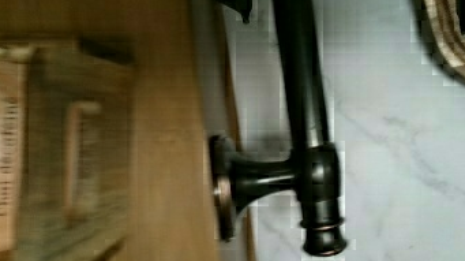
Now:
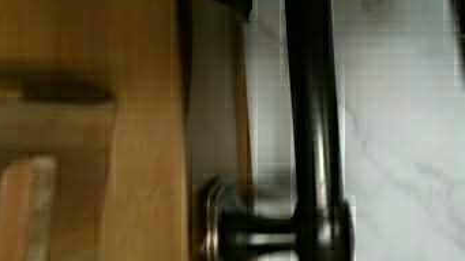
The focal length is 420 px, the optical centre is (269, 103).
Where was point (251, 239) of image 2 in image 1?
[257, 180]
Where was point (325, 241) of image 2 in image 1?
[320, 175]
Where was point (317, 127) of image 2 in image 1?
[305, 79]
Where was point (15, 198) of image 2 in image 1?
[76, 135]
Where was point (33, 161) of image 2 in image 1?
[86, 105]
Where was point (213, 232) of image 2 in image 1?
[224, 178]
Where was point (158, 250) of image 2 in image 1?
[184, 187]
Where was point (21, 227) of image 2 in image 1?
[81, 160]
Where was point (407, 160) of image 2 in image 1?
[376, 114]
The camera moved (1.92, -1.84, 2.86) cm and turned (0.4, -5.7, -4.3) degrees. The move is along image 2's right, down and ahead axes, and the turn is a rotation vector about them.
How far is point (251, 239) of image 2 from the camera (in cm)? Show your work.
In image 1: (257, 180)
Lens distortion: small
Corrected for the turn = (257, 180) rotated by (-0.4, 5.7, 4.3) degrees = (293, 184)
Shift in y = 184 - 239 = -55 px
Pixels from centre = 184 - 103 = 81 px
Depth = (focal length × move down - pixels from centre × move ahead) / shift = (420 × (-1.84) - 81 × 2.86) / (-55) = (-772.8 - 231.66) / (-55) = -1004.46 / (-55) = 18.3 cm
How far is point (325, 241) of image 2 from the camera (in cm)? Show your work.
In image 1: (320, 175)
Lens distortion: small
Corrected for the turn = (320, 175) rotated by (-0.4, 5.7, 4.3) degrees = (357, 185)
Shift in y = 185 - 241 = -56 px
Pixels from centre = 185 - 103 = 82 px
Depth = (focal length × move down - pixels from centre × move ahead) / shift = (420 × (-1.84) - 82 × 2.86) / (-56) = (-772.8 - 234.52) / (-56) = -1007.32 / (-56) = 18.0 cm
